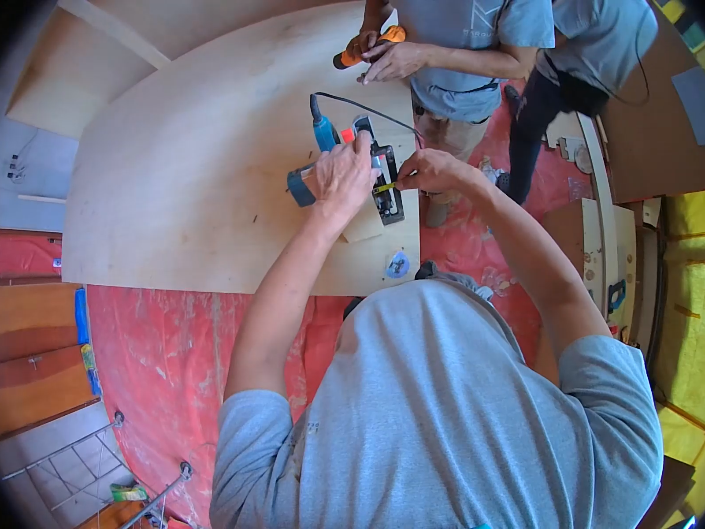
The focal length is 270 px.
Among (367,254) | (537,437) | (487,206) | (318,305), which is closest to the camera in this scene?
(537,437)

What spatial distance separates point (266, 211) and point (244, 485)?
729mm

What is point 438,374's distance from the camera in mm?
267

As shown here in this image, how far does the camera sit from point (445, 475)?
6.30 inches

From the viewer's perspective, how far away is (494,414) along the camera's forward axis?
0.19m

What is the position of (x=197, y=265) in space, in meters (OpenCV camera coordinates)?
(-0.536, -0.002, 0.833)

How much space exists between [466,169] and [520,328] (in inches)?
53.55

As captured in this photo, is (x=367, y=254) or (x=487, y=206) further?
(x=367, y=254)

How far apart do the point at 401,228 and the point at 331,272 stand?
223mm

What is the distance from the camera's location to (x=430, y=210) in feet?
4.79

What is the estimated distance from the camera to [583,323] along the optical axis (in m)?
0.26

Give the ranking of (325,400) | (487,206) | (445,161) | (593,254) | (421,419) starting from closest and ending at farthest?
1. (421,419)
2. (325,400)
3. (487,206)
4. (445,161)
5. (593,254)

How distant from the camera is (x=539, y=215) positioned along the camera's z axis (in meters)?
1.45

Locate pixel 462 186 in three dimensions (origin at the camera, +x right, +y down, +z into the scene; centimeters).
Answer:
(17.7, -12.7, 40.3)

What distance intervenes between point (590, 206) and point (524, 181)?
1.288 feet

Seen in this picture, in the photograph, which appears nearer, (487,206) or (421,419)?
(421,419)

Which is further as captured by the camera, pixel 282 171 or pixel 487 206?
pixel 282 171

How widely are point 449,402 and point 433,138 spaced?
104.3 cm

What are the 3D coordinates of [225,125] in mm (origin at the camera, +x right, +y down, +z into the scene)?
(-473, -518, 835)

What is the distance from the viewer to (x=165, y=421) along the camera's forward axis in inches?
72.10

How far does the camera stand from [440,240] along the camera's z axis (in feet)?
4.84

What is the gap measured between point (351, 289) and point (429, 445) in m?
0.55

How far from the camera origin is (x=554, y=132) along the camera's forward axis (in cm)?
131.4
